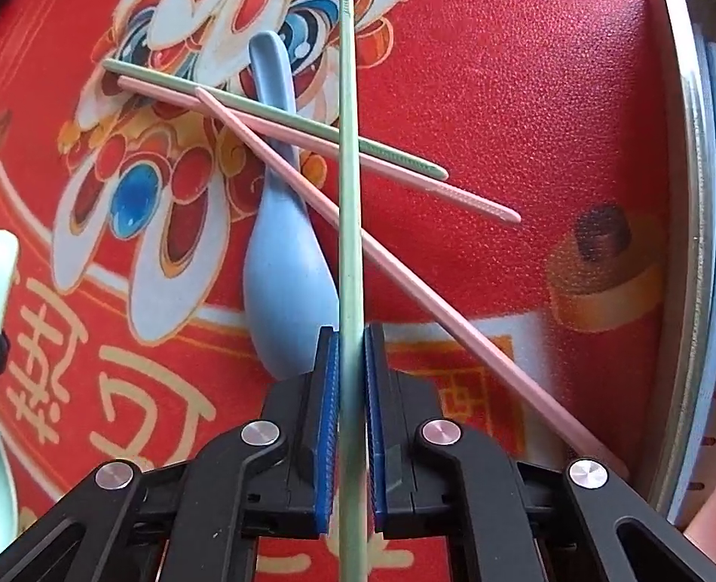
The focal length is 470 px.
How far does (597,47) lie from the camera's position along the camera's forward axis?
0.485ft

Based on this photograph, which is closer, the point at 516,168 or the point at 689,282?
the point at 689,282

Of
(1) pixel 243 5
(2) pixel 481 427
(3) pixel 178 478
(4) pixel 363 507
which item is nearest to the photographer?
(3) pixel 178 478

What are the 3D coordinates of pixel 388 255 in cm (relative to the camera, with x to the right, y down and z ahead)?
(1.0, -1.2, 15.2)

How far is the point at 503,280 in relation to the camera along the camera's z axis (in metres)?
0.150

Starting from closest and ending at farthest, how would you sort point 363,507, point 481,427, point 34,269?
point 363,507
point 481,427
point 34,269

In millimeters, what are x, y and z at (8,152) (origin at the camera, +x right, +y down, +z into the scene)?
(-264, -95, 267)

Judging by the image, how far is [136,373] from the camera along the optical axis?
193mm

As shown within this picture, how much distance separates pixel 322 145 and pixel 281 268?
49mm

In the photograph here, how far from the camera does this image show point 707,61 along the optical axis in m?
0.125

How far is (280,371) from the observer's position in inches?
6.32

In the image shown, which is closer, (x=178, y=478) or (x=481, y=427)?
(x=178, y=478)

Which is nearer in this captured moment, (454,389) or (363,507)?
(363,507)

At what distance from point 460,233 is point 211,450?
112 millimetres

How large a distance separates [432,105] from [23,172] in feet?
0.899

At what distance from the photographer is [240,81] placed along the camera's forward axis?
19.9 cm

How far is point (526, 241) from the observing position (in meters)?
0.150

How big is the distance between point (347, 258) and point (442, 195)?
0.040 metres

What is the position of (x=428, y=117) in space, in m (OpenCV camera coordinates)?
(0.027, -0.065, 0.166)

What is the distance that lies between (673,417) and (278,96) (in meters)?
0.181

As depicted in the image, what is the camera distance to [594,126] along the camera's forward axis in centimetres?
14.6

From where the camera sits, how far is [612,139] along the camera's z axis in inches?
5.63

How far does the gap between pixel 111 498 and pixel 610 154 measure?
0.172m
